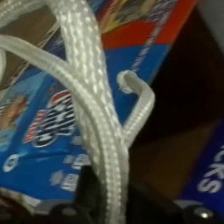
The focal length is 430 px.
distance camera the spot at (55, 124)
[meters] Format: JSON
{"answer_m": 0.305}
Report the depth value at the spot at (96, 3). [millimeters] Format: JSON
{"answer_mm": 414}
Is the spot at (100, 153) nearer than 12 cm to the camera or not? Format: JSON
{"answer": false}
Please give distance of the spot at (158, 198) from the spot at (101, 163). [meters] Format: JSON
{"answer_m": 0.025}
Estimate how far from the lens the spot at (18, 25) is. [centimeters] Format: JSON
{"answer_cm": 46.7}
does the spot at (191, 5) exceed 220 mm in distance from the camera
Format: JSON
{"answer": true}
